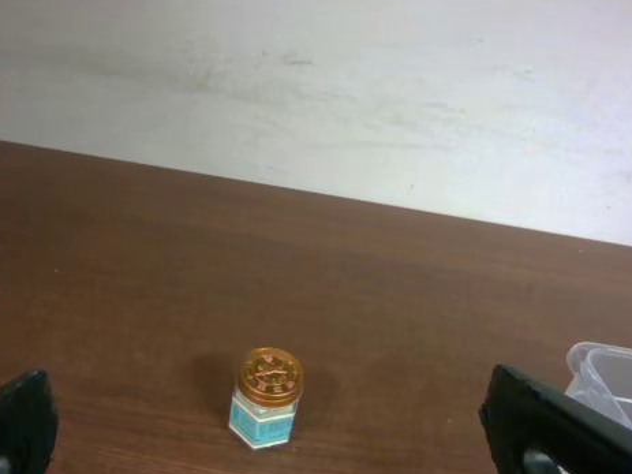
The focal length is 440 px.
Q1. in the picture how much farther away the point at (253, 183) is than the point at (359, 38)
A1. 8.8 cm

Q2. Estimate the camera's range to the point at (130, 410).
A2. 27.9 cm

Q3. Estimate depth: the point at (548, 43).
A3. 54.9 cm

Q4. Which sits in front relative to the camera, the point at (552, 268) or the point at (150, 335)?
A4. the point at (150, 335)

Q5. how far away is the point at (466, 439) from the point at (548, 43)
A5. 47.0 cm

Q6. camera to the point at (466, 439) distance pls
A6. 31.5 cm

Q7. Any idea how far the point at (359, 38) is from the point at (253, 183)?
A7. 23.6 cm

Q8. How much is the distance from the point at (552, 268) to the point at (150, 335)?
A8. 47.8 cm

